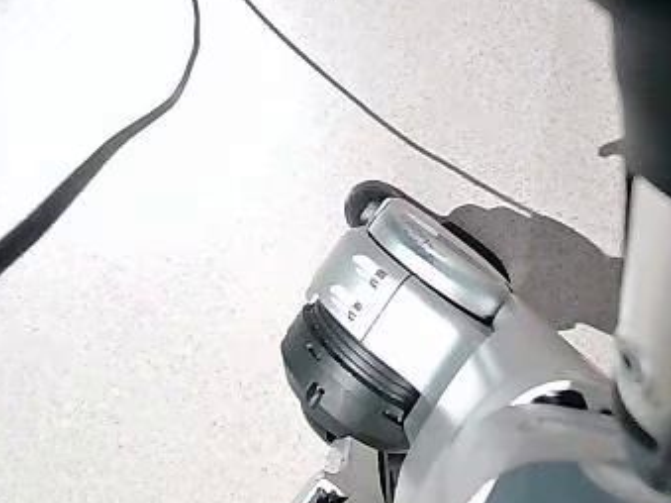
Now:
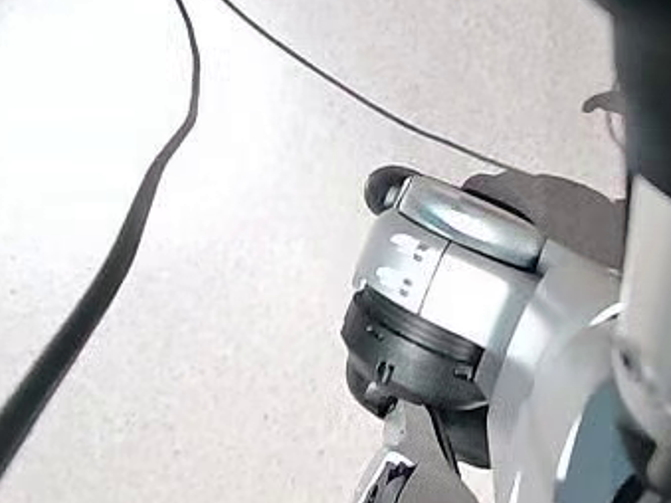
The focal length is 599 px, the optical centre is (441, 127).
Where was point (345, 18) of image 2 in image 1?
[352, 31]
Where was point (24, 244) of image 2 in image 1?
[4, 214]
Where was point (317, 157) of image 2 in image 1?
[305, 165]
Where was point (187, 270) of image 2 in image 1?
[158, 262]
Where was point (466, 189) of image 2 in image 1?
[445, 220]
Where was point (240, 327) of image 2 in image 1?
[203, 327]
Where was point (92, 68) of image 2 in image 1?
[96, 49]
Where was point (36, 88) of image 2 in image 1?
[40, 62]
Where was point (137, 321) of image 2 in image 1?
[101, 307]
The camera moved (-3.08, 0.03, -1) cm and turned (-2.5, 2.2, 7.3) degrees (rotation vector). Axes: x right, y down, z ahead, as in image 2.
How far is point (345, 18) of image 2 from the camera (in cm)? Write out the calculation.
Match in image 1: (352, 31)
Lens distortion: small
With the camera's turn undone = (352, 31) rotated by (2.5, -2.2, -7.3) degrees = (314, 17)
Parallax in x = 314 - 345 = -31 px
Pixels from centre = 314 - 441 = -127 px
Depth = (focal length × move right - pixels from centre × move ahead) / parallax = (599 × (-3.08) - (-127) × (-1)) / (-31) = (-1844.92 - 127) / (-31) = -1971.92 / (-31) = 63.6 cm
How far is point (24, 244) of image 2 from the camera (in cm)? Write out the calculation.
Match in image 1: (4, 214)
Lens distortion: too large to triangulate
Estimated depth ≈ 58.3 cm
